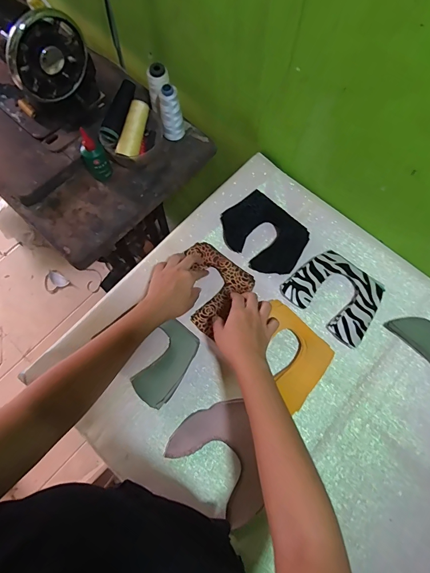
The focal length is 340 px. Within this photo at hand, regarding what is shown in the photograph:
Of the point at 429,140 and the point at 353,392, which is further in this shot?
the point at 353,392

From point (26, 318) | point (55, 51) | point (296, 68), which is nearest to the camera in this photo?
point (296, 68)

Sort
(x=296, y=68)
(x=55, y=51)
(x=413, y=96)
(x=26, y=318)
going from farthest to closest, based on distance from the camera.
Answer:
(x=26, y=318) > (x=55, y=51) > (x=296, y=68) > (x=413, y=96)

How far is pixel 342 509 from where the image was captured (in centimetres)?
51.3

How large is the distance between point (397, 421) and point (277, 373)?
0.20 metres

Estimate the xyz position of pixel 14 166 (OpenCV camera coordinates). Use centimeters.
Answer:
(-40.0, -24.0, 68.1)

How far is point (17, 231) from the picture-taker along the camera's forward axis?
4.622 feet

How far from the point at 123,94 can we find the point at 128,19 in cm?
19.3

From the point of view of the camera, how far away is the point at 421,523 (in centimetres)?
49.7

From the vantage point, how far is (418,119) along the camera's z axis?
0.44 m

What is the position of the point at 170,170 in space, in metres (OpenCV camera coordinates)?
(-0.092, -0.242, 0.708)

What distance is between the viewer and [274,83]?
565mm

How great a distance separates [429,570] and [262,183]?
667 millimetres

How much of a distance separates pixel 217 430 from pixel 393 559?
305 mm

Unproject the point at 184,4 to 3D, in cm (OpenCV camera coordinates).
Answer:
(-5.2, -48.5, 58.6)

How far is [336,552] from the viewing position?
296mm

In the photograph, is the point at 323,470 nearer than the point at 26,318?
Yes

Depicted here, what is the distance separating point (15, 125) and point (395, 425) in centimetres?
91.8

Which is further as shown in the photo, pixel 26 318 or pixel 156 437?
pixel 26 318

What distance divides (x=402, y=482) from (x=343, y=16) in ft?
2.12

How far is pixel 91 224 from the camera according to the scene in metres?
0.67

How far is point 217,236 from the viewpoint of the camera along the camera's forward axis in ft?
2.12

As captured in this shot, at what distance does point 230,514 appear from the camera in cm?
50.7
